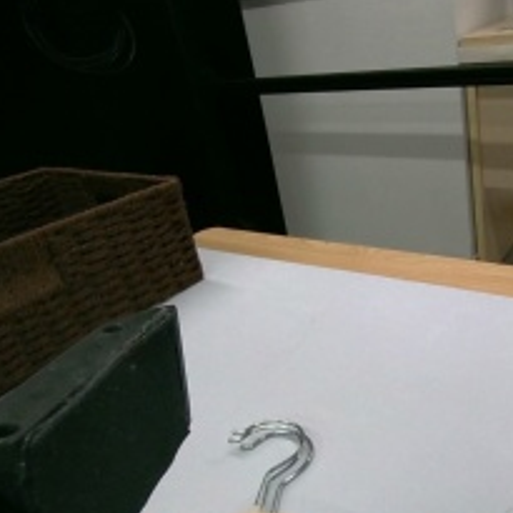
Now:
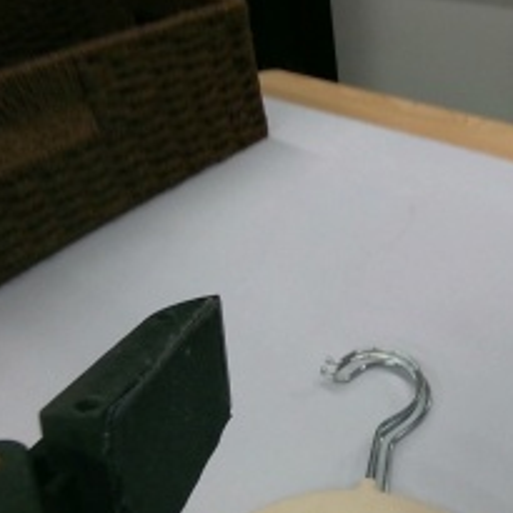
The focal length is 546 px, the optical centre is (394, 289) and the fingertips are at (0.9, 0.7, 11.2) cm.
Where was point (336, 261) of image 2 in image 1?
[249, 365]
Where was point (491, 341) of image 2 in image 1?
[364, 408]
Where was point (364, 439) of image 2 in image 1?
[259, 485]
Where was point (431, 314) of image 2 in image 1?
[320, 394]
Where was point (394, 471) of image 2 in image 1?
[281, 504]
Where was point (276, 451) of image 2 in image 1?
[191, 502]
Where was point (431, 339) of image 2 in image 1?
[319, 412]
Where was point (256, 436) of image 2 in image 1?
[177, 496]
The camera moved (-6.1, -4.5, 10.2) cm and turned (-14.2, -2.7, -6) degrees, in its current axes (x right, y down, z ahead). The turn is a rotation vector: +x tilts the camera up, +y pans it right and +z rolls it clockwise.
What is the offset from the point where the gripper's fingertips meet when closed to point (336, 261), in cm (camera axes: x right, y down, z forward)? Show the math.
Match in image 1: (249, 365)
Lens distortion: small
Corrected for the turn = (249, 365) rotated by (14.2, 2.7, 6) degrees = (276, 215)
Parallax in x = 276 - 336 = -60 px
Pixels from centre = 276 - 394 = -118 px
Depth = (focal length × move right - pixels from centre × move ahead) / parallax = (546 × (-6.1) - (-118) × 10.2) / (-60) = (-3330.6 - (-1203.6)) / (-60) = -2127 / (-60) = 35.5 cm
Right of the camera = (x - centre x) × depth / focal length = (336 - 394) × 35.5 / 546 = -3.8 cm
Down from the camera = (y - centre y) × depth / focal length = (261 - 289) × 35.5 / 546 = -1.8 cm
Offset = (right, down, depth) - fingertips = (-3.8, -1.8, 35.5) - (0.9, 0.7, 11.2) = (-4.7, -2.5, 24.3) cm
Is that point where the fingertips would close? no
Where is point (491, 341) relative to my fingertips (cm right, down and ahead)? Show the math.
Match in image 1: (364, 408)
Lens distortion: small
Corrected for the turn = (364, 408) rotated by (14.2, 2.7, 6) degrees = (385, 269)
Parallax in x = 385 - 491 = -106 px
Pixels from centre = 385 - 394 = -9 px
Depth = (focal length × move right - pixels from centre × move ahead) / parallax = (546 × (-6.1) - (-9) × 10.2) / (-106) = (-3330.6 - (-91.8)) / (-106) = -3238.8 / (-106) = 30.6 cm
Right of the camera = (x - centre x) × depth / focal length = (491 - 394) × 30.6 / 546 = 5.4 cm
Down from the camera = (y - centre y) × depth / focal length = (341 - 289) × 30.6 / 546 = 2.9 cm
Offset = (right, down, depth) - fingertips = (5.4, 2.9, 30.6) - (0.9, 0.7, 11.2) = (4.5, 2.2, 19.4) cm
Is that point where the fingertips would close? no
